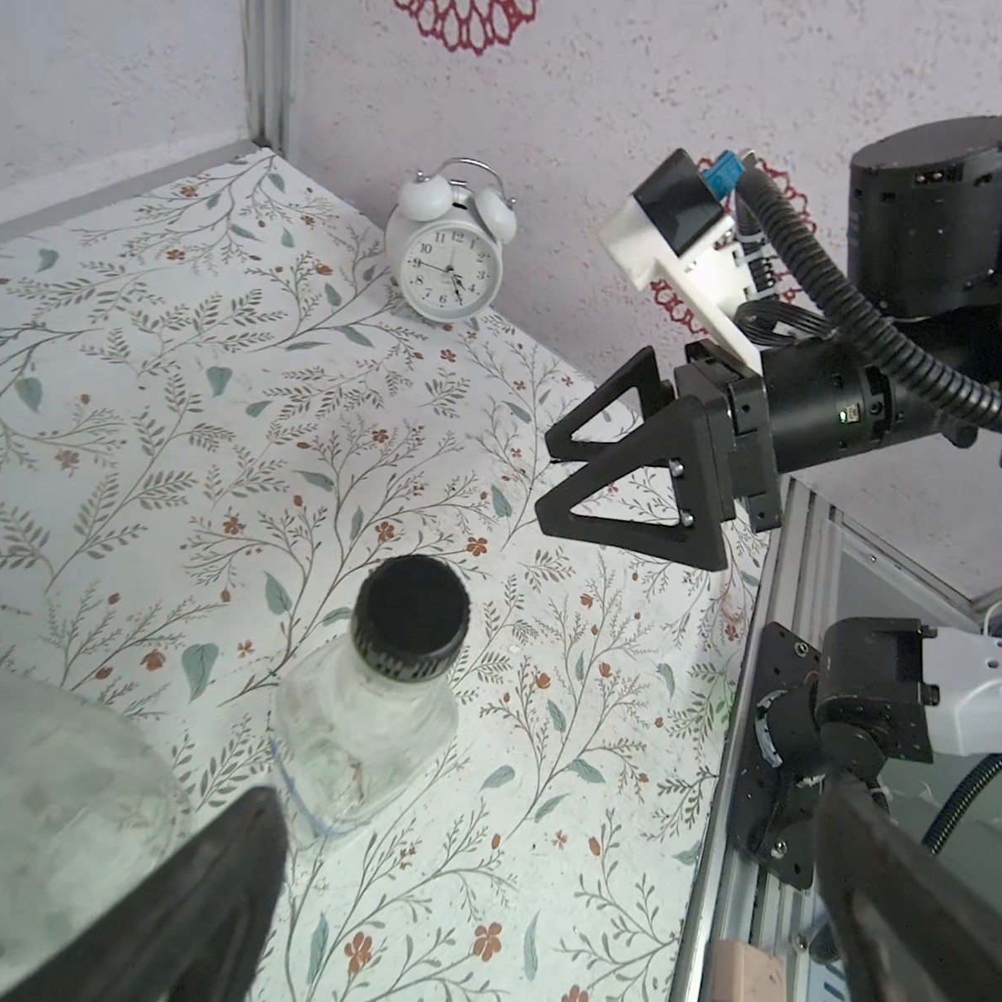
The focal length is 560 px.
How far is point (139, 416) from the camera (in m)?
0.408
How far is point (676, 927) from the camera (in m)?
0.369
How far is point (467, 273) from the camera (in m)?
0.549
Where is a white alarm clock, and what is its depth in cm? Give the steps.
Location: (450, 227)
Opposite edges: (388, 221), (502, 253)
Span in pixels = √((502 - 388)² + (253 - 221)²) = 118 px
True span ≈ 10.6 cm
Depth = focal length · true span / span in pixels = 560 · 10.6 / 118 = 50.3 cm
